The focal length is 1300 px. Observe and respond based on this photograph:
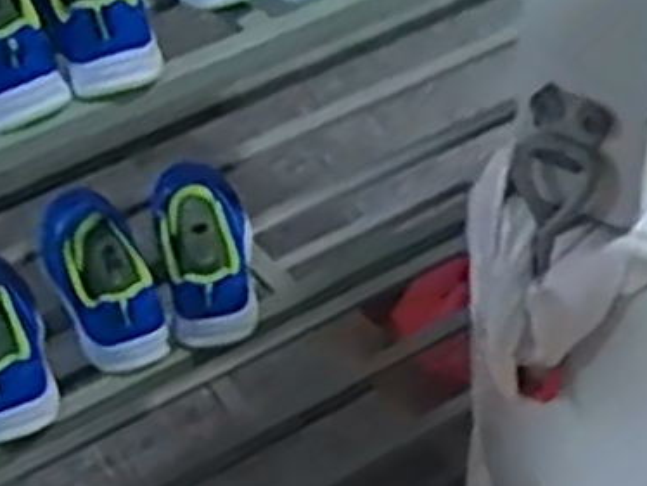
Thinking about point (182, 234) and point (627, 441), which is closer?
point (627, 441)

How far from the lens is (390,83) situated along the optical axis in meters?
1.177

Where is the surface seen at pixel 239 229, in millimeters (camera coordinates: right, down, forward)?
(-66, -11, 1023)

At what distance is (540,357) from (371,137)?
0.801 m

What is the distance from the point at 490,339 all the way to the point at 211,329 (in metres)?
0.571

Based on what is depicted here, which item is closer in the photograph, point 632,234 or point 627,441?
point 632,234

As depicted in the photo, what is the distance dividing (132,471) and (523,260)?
132.4 centimetres

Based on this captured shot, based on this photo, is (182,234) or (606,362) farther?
(182,234)

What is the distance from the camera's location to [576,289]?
1.260 ft

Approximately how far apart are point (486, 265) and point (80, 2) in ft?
1.438

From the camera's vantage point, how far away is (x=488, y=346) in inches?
16.13

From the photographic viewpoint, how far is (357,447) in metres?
1.471

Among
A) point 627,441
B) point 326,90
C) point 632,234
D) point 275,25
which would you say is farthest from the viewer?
point 326,90

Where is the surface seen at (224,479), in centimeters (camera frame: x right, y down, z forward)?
(-11.3, 26.9, 146.5)

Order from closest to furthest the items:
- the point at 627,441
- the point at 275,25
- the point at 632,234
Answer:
the point at 632,234 → the point at 627,441 → the point at 275,25

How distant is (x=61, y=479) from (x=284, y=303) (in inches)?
28.05

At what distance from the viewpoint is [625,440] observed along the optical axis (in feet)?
1.381

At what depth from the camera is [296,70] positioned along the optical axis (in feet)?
3.813

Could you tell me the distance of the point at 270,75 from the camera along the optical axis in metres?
1.176

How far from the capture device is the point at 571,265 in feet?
1.253

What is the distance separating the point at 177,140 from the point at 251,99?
77mm

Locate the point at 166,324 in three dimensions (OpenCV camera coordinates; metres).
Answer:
(-0.114, 0.059, 0.945)

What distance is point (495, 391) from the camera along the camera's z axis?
42.6cm
